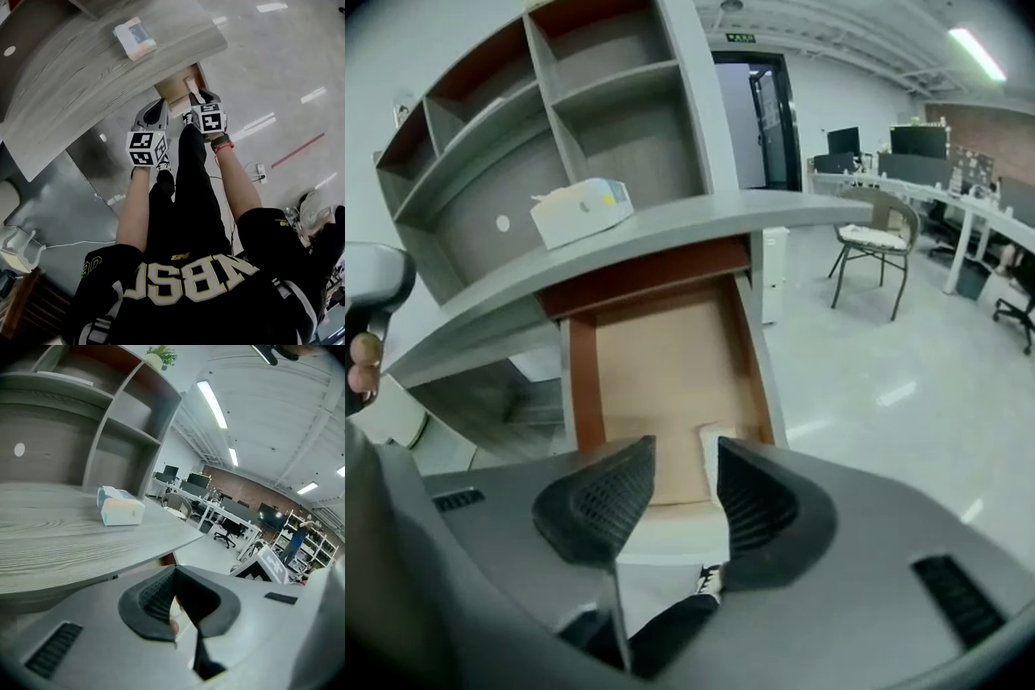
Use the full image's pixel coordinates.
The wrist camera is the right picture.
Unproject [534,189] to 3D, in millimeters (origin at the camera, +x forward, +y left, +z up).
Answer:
(351, 387, 390)

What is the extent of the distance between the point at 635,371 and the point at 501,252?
24.09 inches

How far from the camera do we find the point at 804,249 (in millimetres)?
1794

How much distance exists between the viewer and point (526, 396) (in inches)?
28.95

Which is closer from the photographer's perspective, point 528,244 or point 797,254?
point 528,244

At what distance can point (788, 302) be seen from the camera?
1.217 m

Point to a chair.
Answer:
[873, 257]

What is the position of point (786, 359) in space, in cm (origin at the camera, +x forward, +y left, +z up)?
(92.0, -46.0, -6.8)

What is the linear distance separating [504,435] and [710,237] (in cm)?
115.3

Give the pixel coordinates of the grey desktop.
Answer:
(654, 222)

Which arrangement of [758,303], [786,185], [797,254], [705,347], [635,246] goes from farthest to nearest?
[786,185], [797,254], [705,347], [758,303], [635,246]

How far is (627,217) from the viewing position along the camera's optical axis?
0.229m

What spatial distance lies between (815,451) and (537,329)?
2.769 feet

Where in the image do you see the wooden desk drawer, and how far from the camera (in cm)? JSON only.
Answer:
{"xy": [663, 357], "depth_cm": 22.8}

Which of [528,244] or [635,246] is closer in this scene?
[635,246]

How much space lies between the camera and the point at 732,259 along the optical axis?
0.161 m

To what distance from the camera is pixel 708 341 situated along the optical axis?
22.6 centimetres

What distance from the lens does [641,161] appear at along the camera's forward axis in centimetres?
36.1

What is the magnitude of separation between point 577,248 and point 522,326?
109mm

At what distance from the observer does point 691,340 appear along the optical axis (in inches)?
9.00
